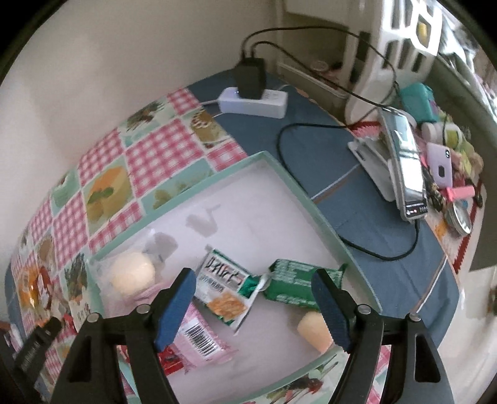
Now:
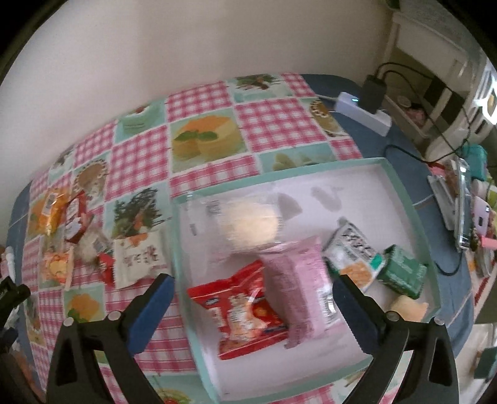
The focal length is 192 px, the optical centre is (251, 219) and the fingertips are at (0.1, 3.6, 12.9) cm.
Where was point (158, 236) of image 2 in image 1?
[88, 294]
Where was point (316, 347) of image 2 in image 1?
[221, 372]
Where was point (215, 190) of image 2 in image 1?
[109, 249]
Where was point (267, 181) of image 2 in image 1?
[144, 226]
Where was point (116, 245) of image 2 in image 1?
[71, 306]
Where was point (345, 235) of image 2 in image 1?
[208, 266]
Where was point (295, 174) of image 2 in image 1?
[167, 209]
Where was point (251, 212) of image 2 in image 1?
[119, 267]
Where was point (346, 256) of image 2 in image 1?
[212, 288]
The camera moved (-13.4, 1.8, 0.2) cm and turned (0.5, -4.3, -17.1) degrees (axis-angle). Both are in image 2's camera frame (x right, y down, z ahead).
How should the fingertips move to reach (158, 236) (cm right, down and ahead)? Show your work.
Same point in image 1: (88, 294)
Lens distortion: too large to triangulate
Estimated depth ~ 19.6 cm
Right of the camera ~ -10.5 cm
Down from the camera ~ 2.0 cm
Offset = (right, down, depth) - fingertips = (-10.5, 2.0, 19.6) - (0.1, 3.6, 12.9) = (-10.6, -1.6, 6.7) cm
Between the fingers? no
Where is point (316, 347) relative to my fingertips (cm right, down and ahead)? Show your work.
Same point in image 1: (221, 372)
Lens distortion: too large to triangulate
Estimated depth ~ 15.7 cm
Right of the camera ~ 6.7 cm
Down from the camera ~ 13.2 cm
Offset = (right, down, depth) - fingertips = (6.7, 13.2, 15.7) - (0.1, 3.6, 12.9) = (6.6, 9.6, 2.8) cm
Between the fingers? no
